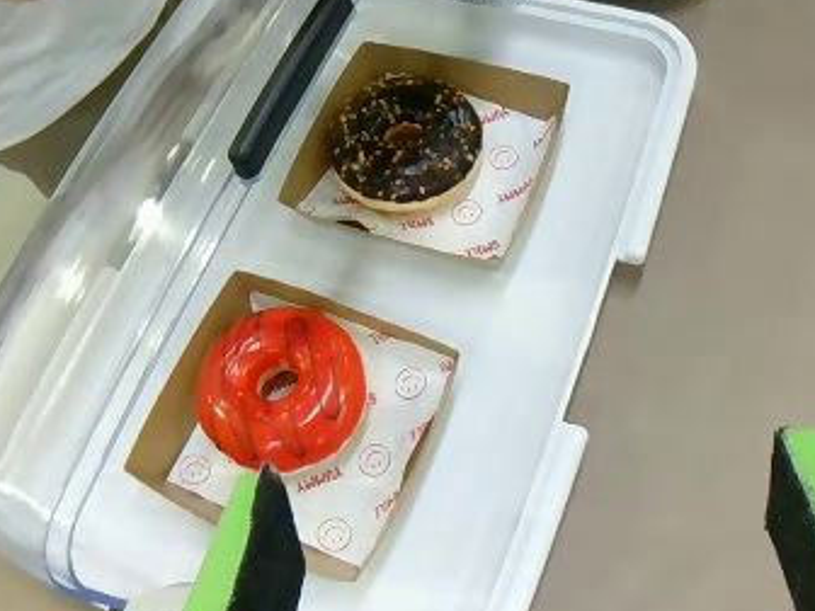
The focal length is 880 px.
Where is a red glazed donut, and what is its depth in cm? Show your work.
Position in the image: (299, 430)
Opposite edges: (197, 390), (365, 390)
Apparent span = 365 - 197 = 168 px
Physical span ≈ 9.0 cm
Depth = focal length · physical span / apparent span = 880 · 9.0 / 168 = 47.1 cm
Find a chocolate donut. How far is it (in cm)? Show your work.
Position in the image: (408, 134)
Opposite edges: (331, 143), (481, 143)
Apparent span = 481 - 331 = 150 px
Physical span ≈ 9.1 cm
Depth = focal length · physical span / apparent span = 880 · 9.1 / 150 = 53.4 cm
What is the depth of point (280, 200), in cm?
51.5
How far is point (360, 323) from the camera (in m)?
0.474
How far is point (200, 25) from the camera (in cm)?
37.8
